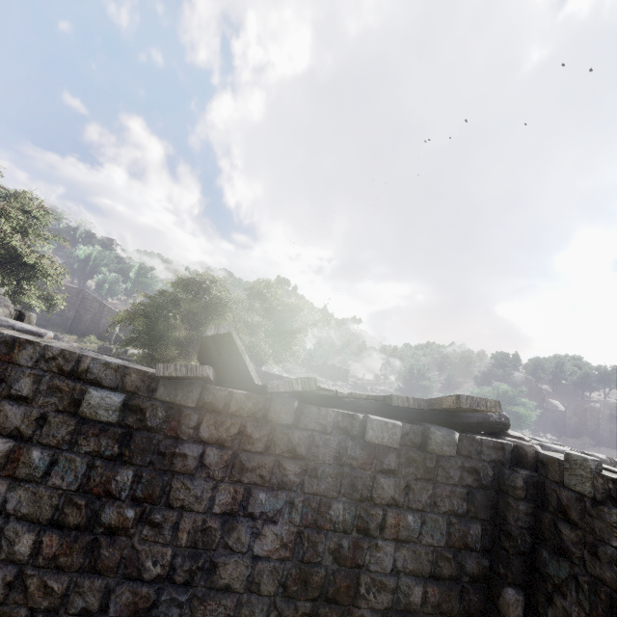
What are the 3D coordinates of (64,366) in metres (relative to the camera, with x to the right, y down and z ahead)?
(-3.16, 0.75, 3.99)

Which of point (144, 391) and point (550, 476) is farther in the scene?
point (550, 476)

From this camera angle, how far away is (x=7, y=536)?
359cm

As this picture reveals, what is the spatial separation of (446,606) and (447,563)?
1.75 feet

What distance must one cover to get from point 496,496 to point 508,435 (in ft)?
3.67

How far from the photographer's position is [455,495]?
4.65m

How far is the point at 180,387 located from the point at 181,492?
134 centimetres

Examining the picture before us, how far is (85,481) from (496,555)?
5727 mm

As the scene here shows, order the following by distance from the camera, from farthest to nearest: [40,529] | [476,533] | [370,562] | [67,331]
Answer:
[67,331]
[476,533]
[370,562]
[40,529]

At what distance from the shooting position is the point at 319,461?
4383 mm

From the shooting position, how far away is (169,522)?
12.9ft

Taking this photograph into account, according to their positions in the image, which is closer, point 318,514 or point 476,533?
point 318,514

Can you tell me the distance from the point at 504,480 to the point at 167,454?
4.97 m

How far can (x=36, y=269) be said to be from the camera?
18.5 meters

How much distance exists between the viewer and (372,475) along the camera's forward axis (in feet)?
14.7

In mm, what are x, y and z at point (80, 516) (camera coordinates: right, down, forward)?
(-2783, 2536, 3766)

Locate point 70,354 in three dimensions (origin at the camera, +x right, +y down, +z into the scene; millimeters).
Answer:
(-3099, 597, 4023)

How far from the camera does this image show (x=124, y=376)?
13.5ft

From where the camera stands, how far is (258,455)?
4266 millimetres

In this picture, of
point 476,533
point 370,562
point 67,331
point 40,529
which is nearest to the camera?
point 40,529

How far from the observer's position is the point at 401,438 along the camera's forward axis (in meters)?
4.68

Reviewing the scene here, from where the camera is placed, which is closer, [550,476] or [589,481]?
[589,481]

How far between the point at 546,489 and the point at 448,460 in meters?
1.33
